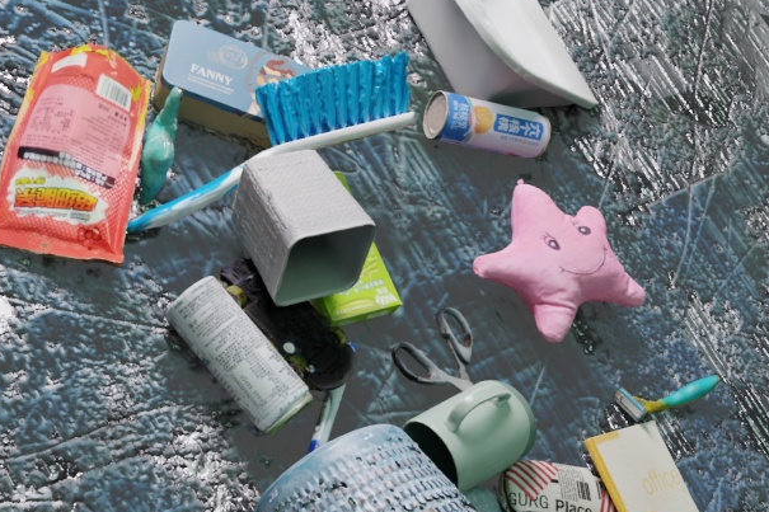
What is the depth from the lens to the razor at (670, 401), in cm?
124.5
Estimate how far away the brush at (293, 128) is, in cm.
111.0
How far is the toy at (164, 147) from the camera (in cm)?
110.3
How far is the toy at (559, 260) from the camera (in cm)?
123.0
